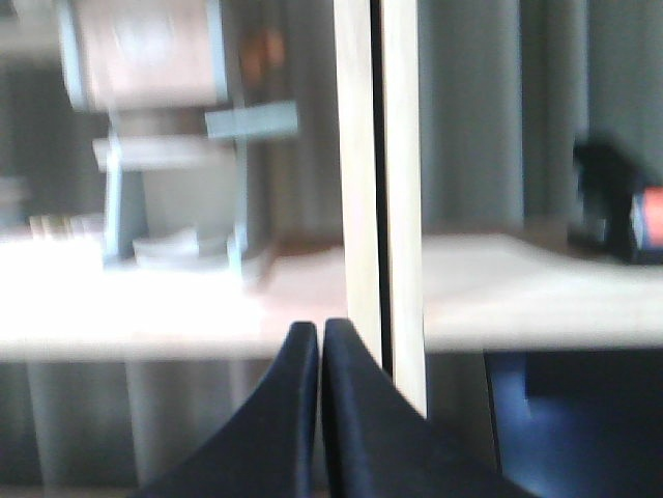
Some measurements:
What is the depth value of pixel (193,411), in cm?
Depth: 70.1 cm.
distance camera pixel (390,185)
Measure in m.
Roughly 0.283 m.
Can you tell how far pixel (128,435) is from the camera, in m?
It's roughly 0.709 m from the lens.
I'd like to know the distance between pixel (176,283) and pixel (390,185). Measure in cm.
Just about 18.4 cm.
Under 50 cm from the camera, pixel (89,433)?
No.
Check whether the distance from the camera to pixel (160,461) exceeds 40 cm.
Yes.
